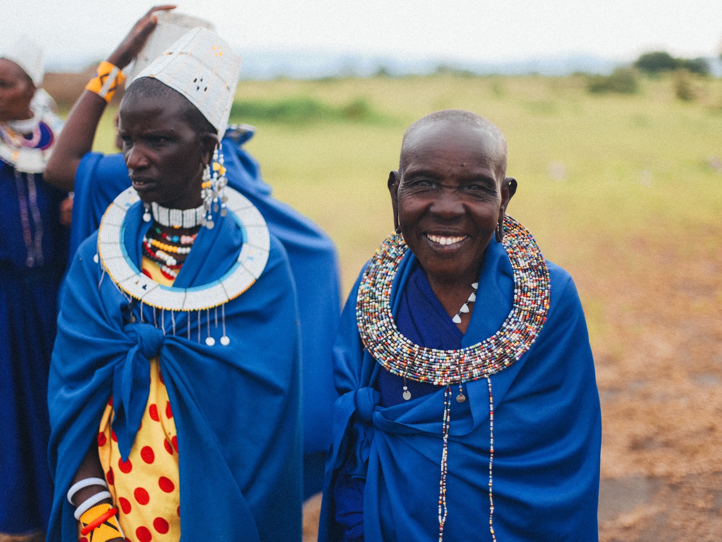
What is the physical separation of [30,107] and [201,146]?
1824mm

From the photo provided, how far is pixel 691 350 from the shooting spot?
19.7ft

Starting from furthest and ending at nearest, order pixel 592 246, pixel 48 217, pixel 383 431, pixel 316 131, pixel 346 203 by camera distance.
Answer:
pixel 316 131 → pixel 346 203 → pixel 592 246 → pixel 48 217 → pixel 383 431

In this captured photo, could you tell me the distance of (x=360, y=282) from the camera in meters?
2.10

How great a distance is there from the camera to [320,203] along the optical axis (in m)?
12.4

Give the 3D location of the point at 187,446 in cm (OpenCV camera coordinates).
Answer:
(-59, 59, 213)

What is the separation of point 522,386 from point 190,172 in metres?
1.30

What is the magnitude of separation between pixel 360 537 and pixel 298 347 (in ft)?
2.41

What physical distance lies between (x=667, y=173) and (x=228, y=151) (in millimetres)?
13034

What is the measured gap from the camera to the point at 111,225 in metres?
2.29

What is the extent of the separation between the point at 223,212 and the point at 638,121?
58.9 feet

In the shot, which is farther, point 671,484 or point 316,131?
point 316,131

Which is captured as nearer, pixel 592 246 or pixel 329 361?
pixel 329 361

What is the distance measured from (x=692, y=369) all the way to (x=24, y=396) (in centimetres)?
522

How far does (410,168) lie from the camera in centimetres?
176

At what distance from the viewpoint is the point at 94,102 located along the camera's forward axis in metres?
2.70

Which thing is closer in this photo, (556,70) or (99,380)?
(99,380)

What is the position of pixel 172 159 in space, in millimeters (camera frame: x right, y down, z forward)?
(-638, -376, 2123)

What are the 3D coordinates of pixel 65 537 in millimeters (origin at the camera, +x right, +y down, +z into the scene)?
(-1029, 925, 2178)

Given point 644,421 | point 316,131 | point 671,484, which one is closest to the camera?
point 671,484

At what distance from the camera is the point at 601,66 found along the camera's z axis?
20290mm

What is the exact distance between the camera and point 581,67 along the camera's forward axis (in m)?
21.4

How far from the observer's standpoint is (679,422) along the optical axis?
4.68 metres
